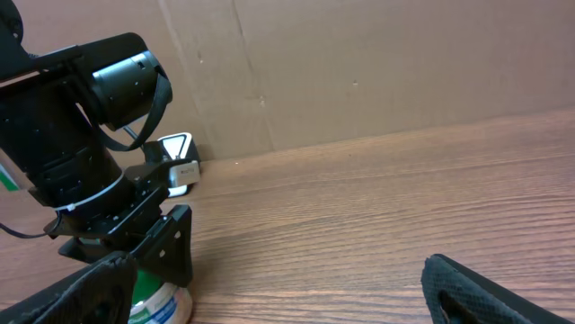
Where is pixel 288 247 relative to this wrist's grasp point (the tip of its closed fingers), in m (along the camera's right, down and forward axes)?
(0.005, 0.075, 0.278)

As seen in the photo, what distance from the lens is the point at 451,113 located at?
0.56 meters

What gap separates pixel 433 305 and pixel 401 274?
231mm

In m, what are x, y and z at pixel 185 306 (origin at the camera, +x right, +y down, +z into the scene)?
(-0.100, 0.147, 0.292)

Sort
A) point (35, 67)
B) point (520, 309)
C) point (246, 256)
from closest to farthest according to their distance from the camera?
point (520, 309) < point (35, 67) < point (246, 256)

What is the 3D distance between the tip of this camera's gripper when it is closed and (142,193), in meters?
0.20

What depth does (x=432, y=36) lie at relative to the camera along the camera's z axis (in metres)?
0.51

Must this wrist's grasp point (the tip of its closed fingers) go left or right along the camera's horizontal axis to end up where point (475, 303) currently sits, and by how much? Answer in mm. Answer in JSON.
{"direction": "right", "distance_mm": 48}

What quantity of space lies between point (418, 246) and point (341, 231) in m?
0.09

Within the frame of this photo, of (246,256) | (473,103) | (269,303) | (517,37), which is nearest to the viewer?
(269,303)

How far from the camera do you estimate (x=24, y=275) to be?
44.8cm

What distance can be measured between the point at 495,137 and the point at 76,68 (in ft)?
1.92

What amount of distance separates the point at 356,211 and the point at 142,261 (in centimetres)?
27.5

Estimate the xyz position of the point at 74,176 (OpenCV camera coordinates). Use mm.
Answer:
(-159, 12, 217)

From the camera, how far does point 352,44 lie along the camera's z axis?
1.751ft

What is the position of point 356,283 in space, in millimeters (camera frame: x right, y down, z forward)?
(74, 127, 301)

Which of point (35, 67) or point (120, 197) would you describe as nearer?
point (35, 67)

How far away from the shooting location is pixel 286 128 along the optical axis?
634mm

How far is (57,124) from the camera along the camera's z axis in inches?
8.13

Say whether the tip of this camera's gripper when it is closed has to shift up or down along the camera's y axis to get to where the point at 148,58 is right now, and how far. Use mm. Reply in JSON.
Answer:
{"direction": "up", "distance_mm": 121}

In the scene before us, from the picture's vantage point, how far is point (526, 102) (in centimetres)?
53.1

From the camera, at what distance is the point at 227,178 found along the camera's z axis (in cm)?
58.9

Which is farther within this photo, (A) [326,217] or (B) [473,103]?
(B) [473,103]

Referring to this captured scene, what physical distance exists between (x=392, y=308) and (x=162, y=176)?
253 millimetres

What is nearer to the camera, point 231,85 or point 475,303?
point 475,303

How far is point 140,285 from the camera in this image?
0.827 ft

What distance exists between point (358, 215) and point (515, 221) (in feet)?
0.57
